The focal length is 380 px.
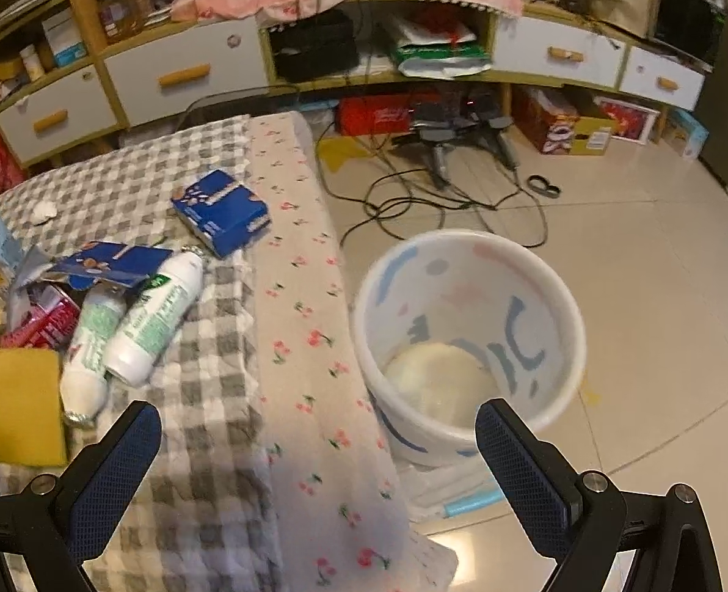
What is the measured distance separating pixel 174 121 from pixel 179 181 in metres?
0.575

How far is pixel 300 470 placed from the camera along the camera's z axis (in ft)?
0.687

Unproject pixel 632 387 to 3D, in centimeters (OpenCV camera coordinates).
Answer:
(49.7, 16.3, 54.6)

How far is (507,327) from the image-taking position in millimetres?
376

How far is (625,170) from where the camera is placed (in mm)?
931

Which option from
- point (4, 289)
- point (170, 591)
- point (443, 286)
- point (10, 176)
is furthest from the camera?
point (10, 176)

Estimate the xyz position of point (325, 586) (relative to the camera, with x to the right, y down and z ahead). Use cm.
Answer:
(-1.6, 16.4, 16.6)

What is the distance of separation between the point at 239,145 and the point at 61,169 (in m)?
0.316

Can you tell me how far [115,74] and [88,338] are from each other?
0.755 m

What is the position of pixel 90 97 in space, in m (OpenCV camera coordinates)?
(-0.636, -0.483, 0.626)

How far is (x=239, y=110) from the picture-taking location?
0.733 m

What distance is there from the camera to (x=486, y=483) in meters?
0.367

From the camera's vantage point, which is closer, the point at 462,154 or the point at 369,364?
the point at 369,364

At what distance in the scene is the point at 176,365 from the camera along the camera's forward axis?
0.244 metres

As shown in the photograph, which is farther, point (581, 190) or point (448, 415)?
point (581, 190)

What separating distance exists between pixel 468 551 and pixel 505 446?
1.523 ft

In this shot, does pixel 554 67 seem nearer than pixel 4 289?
No

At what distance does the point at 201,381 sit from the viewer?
0.776ft

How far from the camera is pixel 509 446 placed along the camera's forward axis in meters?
0.085

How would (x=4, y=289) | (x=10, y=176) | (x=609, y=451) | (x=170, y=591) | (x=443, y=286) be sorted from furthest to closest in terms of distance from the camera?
(x=10, y=176), (x=609, y=451), (x=443, y=286), (x=4, y=289), (x=170, y=591)

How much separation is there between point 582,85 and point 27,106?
151.4 centimetres

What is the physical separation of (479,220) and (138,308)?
2.312ft

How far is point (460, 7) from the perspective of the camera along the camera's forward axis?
73.8cm
